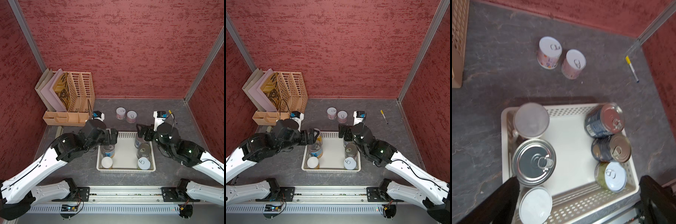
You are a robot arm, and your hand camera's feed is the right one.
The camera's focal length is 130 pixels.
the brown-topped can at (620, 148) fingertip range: 28 centimeters
